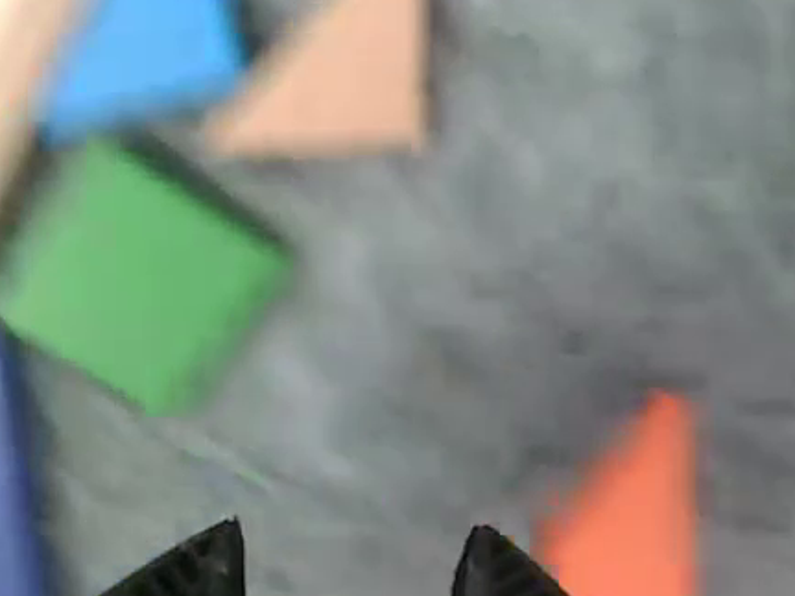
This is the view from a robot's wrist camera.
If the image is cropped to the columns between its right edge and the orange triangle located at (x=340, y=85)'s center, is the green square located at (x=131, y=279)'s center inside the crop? no
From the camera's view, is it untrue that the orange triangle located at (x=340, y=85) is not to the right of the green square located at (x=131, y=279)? yes
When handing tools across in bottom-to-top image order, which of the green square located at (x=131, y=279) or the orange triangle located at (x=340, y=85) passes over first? the green square
